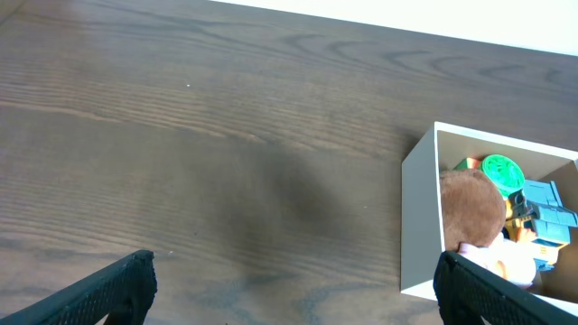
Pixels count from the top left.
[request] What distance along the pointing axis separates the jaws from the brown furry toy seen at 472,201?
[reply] I'd say 190 millimeters.
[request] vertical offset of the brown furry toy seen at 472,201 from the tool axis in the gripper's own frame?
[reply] Move the gripper 101 millimeters down.
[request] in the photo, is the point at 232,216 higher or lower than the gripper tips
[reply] In the photo, the point at 232,216 appears higher than the gripper tips.
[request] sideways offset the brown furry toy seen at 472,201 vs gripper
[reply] 193 millimeters to the right, approximately.
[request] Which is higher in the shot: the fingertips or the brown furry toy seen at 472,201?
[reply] In the shot, the brown furry toy seen at 472,201 appears higher than the fingertips.
